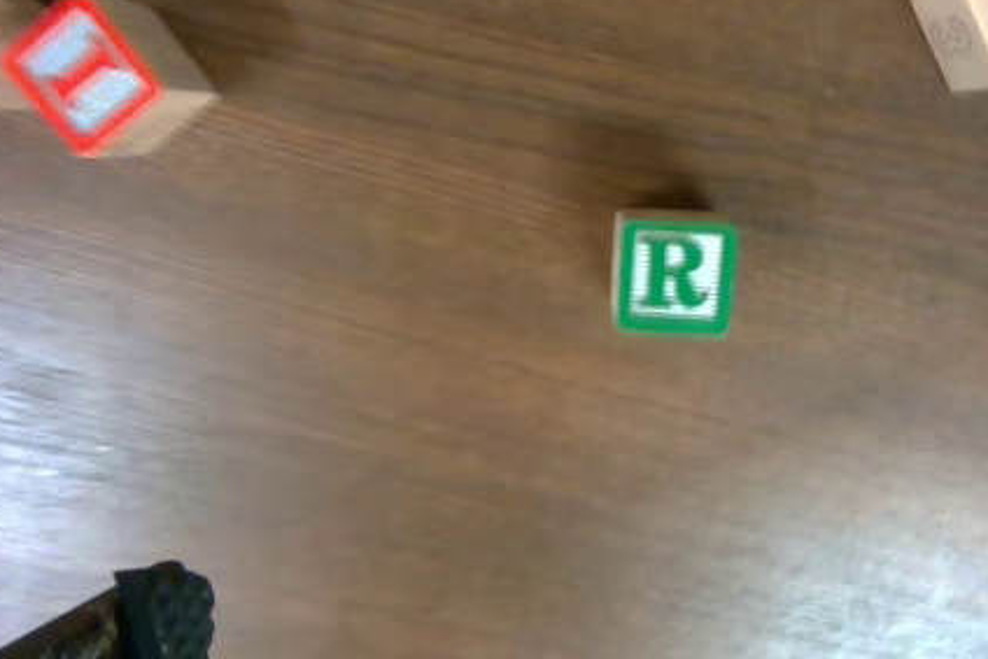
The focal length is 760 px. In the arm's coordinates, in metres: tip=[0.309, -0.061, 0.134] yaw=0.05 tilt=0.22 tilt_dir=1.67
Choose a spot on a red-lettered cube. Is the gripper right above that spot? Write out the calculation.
Red-lettered cube: pixel (101, 66)
Spot straight below the gripper: (584, 336)
Offset right in the image ≈ -0.120 m
Offset up in the image ≈ 0.075 m
Image right, in the arm's axes = (cos(yaw), sin(yaw)) = (cos(0.05), sin(0.05)) = (0.999, 0.050)
Image up, in the arm's axes = (-sin(yaw), cos(yaw)) = (-0.050, 0.999)
Move = offset right × image right + offset up × image up = -0.120 × (0.999, 0.050) + 0.075 × (-0.050, 0.999) = (-0.124, 0.069) m
Target = tip + move = (0.309, -0.061) + (-0.124, 0.069) = (0.185, 0.008) m
Distance to move = √((-0.124)² + 0.069²) = 0.142 m
Lined up (within 0.02 m)? 0.142 ≥ 0.02, so no
